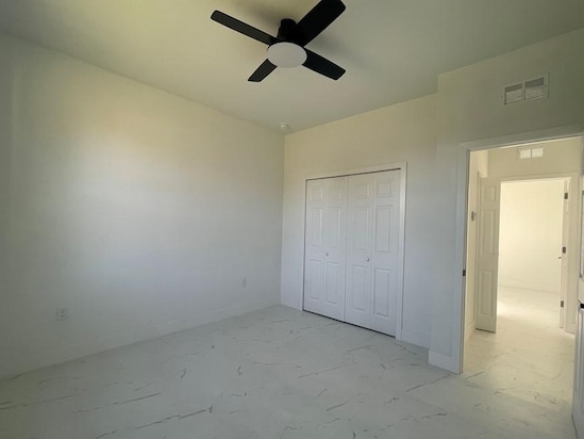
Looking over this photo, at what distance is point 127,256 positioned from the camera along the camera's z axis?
3127mm

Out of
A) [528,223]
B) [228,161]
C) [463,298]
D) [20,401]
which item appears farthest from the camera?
[528,223]

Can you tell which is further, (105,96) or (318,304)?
(318,304)

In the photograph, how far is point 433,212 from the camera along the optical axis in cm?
321

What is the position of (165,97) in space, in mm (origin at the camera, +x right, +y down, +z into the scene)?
(-1486, -1423, 3420)

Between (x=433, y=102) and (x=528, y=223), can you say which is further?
(x=528, y=223)

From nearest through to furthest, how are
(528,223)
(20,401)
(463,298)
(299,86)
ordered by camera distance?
(20,401) → (463,298) → (299,86) → (528,223)

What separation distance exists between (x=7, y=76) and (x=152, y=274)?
7.13 ft

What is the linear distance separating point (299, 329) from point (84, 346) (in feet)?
7.58

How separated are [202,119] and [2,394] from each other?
10.6ft

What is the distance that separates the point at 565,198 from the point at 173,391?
5.42m

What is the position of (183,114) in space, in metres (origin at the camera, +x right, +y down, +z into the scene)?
(-1.34, -1.28, 3.59)

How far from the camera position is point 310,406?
2099mm

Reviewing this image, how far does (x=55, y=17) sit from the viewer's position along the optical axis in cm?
222

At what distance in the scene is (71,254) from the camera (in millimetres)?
2763

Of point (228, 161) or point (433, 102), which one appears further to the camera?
point (228, 161)

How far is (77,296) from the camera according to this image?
2790mm

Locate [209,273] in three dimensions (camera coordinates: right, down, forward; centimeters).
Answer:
(-112, 73, 386)

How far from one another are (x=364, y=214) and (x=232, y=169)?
1.95m

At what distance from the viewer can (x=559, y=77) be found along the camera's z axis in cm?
226

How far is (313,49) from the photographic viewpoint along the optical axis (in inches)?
99.4

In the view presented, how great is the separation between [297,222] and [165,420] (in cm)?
319

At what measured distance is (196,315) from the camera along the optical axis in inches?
146
